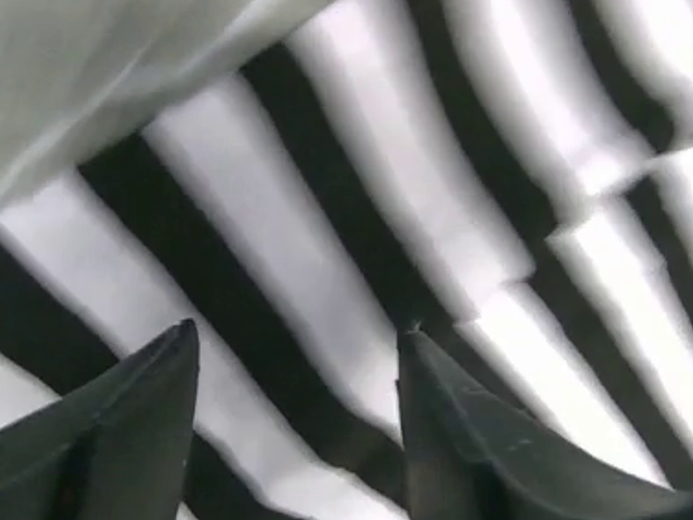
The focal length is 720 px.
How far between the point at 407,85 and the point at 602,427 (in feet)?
0.54

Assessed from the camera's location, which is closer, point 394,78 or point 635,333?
point 394,78

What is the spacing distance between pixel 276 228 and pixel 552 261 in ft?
0.31

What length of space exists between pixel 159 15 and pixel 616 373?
7.97 inches

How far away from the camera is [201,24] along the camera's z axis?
0.16 m

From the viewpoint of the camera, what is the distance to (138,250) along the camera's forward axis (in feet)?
0.56

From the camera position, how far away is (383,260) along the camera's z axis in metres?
0.20

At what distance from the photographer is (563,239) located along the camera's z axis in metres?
0.23

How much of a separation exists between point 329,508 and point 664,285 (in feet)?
0.46

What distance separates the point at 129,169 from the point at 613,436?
0.21m

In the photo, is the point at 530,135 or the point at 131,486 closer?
the point at 131,486

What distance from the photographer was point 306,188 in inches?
7.19

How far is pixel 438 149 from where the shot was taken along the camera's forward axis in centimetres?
19.4

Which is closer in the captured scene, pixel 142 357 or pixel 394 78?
pixel 142 357

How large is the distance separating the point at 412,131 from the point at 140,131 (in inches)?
2.74

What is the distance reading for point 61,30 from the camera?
14.5 cm

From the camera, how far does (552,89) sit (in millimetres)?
201

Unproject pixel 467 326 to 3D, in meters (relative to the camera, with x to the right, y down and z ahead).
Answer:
(0.037, 0.021, 0.225)

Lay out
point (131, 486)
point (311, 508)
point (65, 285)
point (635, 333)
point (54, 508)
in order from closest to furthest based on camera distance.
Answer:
1. point (54, 508)
2. point (131, 486)
3. point (65, 285)
4. point (311, 508)
5. point (635, 333)

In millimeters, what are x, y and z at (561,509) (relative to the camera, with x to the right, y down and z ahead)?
(19, 22, 62)

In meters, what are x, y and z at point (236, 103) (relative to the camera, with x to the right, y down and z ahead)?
(-0.026, -0.036, 0.166)

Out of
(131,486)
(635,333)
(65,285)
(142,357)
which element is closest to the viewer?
(131,486)

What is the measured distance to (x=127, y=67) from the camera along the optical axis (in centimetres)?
15.3
